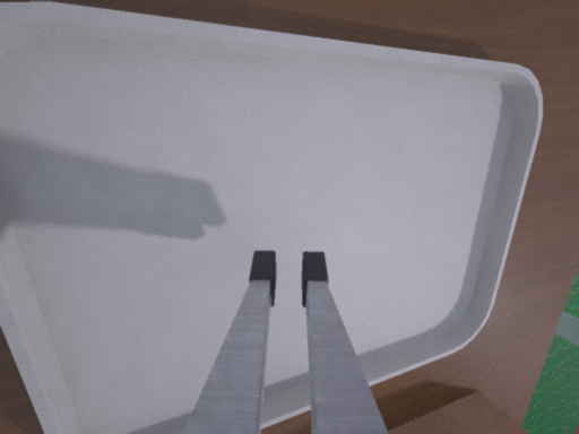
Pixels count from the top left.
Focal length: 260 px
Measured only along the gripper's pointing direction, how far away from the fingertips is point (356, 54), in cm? Approximately 4.5 cm
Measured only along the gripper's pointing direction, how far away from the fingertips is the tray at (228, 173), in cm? Approximately 2.6 cm
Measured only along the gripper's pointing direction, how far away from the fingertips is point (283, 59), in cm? Approximately 4.7 cm
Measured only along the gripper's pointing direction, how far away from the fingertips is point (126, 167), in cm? Approximately 1.4 cm
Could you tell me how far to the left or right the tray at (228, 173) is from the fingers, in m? Left: 0.026 m
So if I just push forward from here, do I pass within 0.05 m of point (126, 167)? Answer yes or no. No
